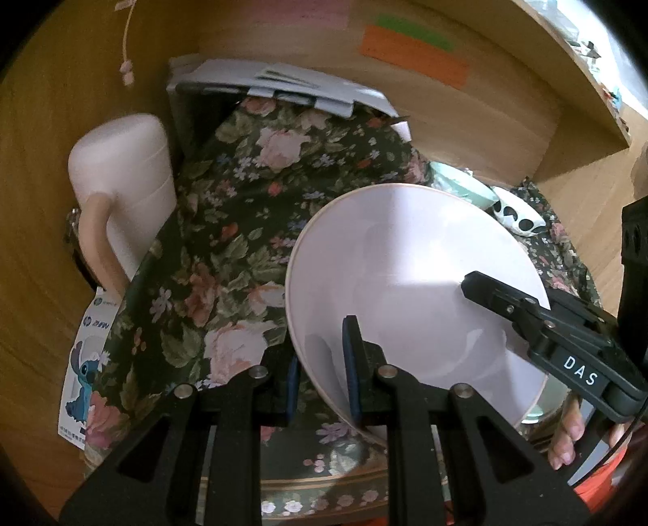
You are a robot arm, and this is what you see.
distance camera to the surface at (148, 242) = 5.9 inches
camera-to-surface at (481, 369) distance = 4.8 inches
the surface at (200, 252) observed depth = 8.6 inches
